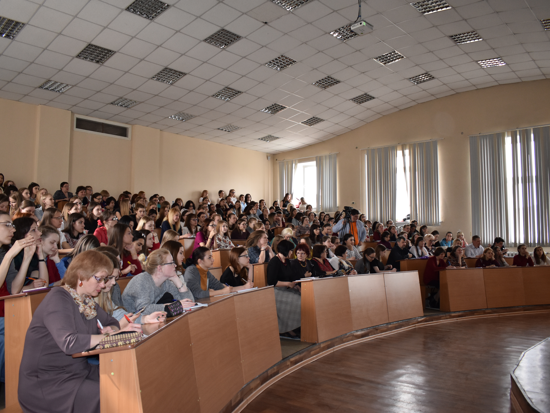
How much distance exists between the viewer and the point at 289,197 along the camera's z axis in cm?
1357

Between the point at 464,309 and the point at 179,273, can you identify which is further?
the point at 464,309

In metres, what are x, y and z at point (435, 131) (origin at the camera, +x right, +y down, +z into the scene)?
(4.60, -2.14, 11.48)

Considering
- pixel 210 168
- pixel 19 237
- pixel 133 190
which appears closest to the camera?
pixel 19 237

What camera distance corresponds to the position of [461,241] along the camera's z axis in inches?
344

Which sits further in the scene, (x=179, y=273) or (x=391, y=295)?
(x=391, y=295)

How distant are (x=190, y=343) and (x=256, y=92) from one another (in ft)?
26.1

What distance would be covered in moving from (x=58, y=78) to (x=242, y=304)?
7.18m

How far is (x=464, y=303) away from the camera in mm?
6552

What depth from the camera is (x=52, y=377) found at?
193 cm

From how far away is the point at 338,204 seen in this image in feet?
43.8

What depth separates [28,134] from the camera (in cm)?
925

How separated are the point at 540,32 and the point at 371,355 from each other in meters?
7.04

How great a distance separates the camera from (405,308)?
5815mm

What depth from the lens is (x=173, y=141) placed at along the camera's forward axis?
1199 centimetres

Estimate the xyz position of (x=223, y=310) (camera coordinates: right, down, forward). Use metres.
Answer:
(-0.39, 0.78, 3.00)

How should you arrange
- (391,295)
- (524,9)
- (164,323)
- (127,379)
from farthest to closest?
(524,9) > (391,295) > (164,323) > (127,379)

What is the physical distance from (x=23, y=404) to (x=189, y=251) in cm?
482

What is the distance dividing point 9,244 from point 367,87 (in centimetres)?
897

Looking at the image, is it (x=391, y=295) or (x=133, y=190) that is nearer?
(x=391, y=295)

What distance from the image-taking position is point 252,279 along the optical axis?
5.06 m

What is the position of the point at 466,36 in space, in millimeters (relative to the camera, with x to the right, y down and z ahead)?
(3774, -3339, 7915)

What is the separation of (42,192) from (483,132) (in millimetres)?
10506
